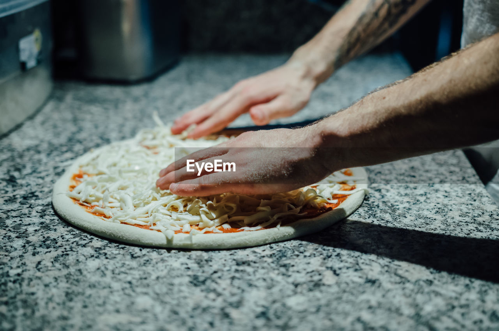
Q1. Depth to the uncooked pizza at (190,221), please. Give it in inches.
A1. It's 24.8in away.

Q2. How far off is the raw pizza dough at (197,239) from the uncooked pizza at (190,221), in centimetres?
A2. Just about 3.5cm.

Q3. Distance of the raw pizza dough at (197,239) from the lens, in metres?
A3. It's about 0.601m away.

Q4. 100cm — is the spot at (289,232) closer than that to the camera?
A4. yep

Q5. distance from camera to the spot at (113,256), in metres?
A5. I'd say 0.599m.

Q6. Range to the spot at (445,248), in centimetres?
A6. I'd estimate 60.3cm.

